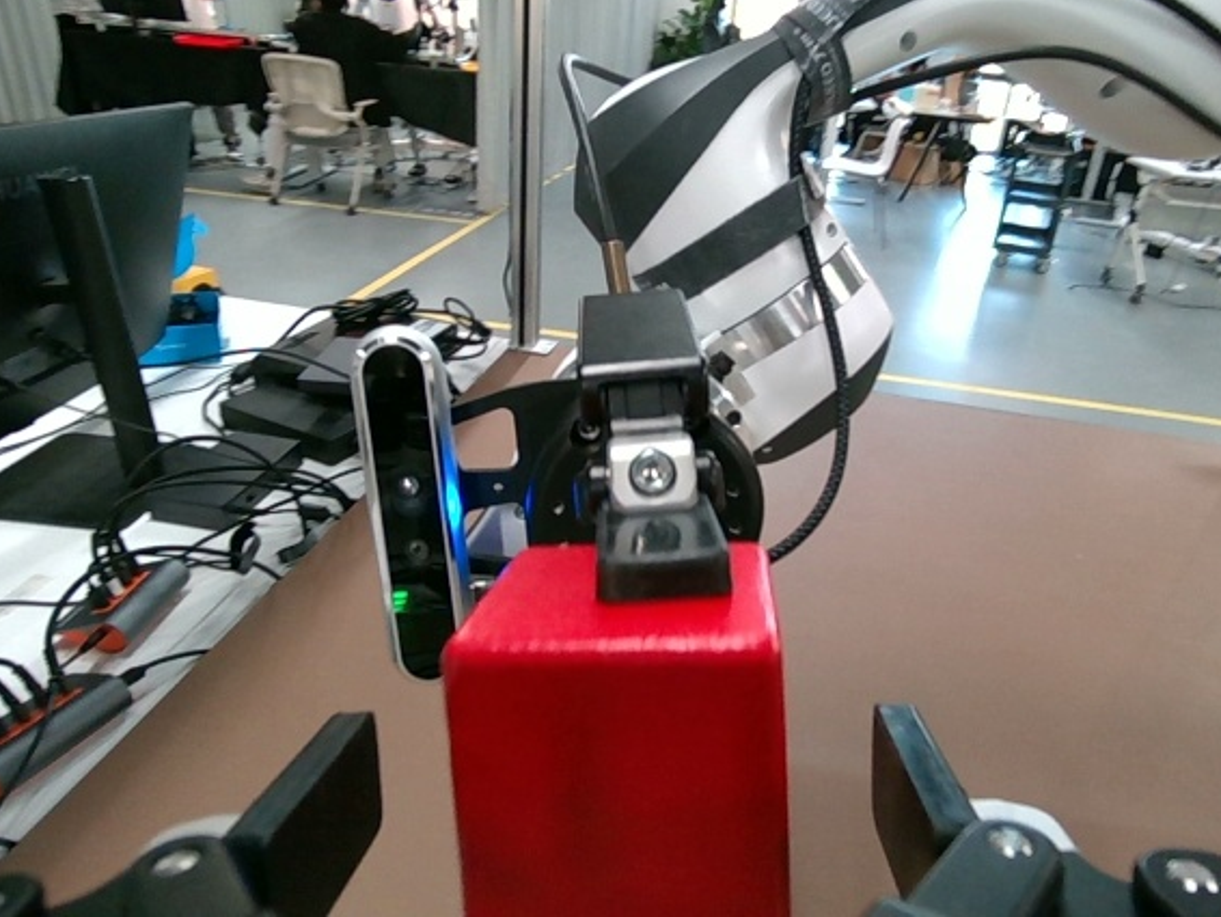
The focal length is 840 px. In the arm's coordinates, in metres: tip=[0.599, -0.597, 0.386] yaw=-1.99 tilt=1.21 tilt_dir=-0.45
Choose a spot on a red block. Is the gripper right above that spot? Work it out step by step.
Red block: at (618, 734)
Going straight down, the gripper lands at: (629, 724)
Gap right in the image ≈ -0.002 m
Gap up in the image ≈ -0.018 m
Image right, in the arm's axes = (cos(yaw), sin(yaw)) = (cos(-1.99), sin(-1.99)) = (-0.407, -0.913)
Image up, in the arm's axes = (-sin(yaw), cos(yaw)) = (0.913, -0.407)
Move = gap right × image right + gap up × image up = -0.002 × (-0.407, -0.913) + (-0.018) × (0.913, -0.407) = (-0.016, 0.009) m
New position = tip + move = (0.599, -0.597) + (-0.016, 0.009) = (0.583, -0.588) m
Length of the move = √((-0.016)² + 0.009²) = 0.018 m
Lined up (within 0.02 m)? 0.018 < 0.02, so yes
